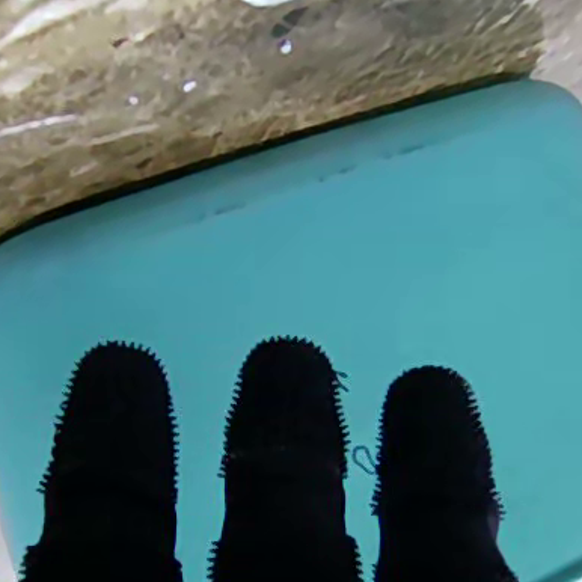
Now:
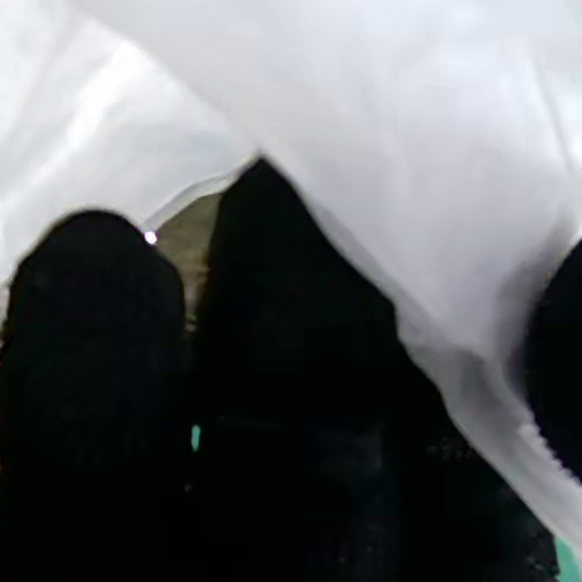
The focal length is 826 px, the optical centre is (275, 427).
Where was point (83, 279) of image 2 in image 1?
moved
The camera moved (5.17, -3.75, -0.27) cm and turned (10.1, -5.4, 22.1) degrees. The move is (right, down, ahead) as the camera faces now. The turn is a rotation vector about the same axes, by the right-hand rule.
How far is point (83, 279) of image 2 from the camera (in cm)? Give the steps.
Match in image 1: it moved, so can't triangulate
Depth: about 9.1 cm
